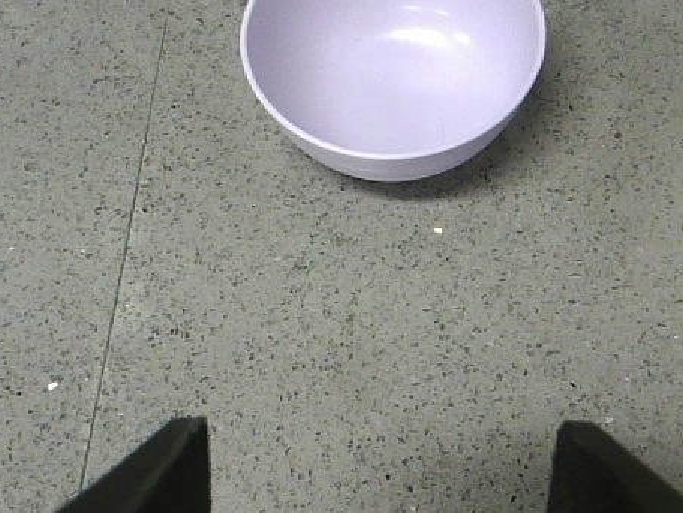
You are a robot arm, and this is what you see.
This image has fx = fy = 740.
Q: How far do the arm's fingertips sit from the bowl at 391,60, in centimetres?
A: Looks like 29.3 cm.
